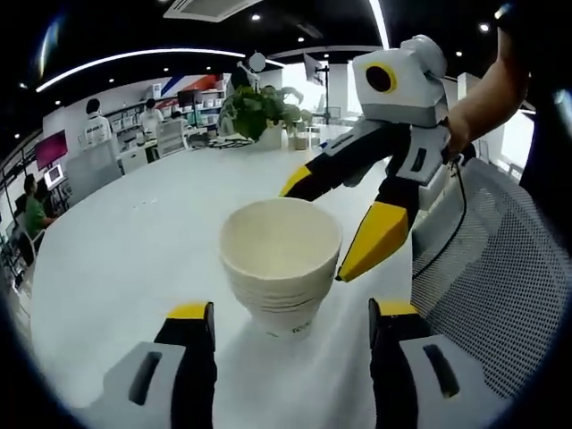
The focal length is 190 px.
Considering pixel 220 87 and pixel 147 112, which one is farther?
pixel 220 87

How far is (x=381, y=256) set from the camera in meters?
0.095

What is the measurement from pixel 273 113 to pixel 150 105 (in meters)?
3.838

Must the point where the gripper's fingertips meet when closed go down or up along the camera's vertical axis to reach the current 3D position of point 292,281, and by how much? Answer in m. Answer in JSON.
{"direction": "up", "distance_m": 0.020}

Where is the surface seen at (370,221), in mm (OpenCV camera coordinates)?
(45, 4, 99)

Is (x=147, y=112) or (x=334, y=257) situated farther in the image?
(x=147, y=112)

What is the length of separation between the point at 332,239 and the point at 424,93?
0.126 metres

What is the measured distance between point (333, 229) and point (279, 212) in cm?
3.9

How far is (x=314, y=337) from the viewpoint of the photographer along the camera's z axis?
0.152 m

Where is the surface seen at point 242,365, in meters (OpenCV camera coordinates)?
(-0.043, 0.137, 0.125)

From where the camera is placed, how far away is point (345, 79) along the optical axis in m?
4.444

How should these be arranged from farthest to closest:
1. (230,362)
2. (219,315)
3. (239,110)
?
(239,110)
(219,315)
(230,362)

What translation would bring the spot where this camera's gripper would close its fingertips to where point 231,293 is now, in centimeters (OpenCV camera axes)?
(-6.5, 4.2, 7.2)

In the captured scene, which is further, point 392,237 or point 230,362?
point 230,362

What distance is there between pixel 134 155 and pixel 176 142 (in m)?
0.729

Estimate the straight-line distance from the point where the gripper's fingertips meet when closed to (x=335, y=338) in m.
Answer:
0.087

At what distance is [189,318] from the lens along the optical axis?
0.252 feet

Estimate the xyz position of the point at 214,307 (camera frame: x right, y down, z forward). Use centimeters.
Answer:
(-8.4, 10.4, 18.0)

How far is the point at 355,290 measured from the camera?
19.7 cm

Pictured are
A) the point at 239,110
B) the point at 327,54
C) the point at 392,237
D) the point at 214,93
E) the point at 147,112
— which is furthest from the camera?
the point at 214,93

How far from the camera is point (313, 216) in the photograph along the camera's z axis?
0.119 meters

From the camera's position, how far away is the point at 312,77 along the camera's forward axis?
66.85 inches

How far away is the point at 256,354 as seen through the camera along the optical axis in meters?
0.137

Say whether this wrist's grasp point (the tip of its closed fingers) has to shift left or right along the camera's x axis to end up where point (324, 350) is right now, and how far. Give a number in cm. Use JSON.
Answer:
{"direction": "right", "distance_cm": 3.4}

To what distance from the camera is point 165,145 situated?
7.476 ft

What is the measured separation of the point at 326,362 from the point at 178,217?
358 mm

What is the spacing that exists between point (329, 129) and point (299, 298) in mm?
1568
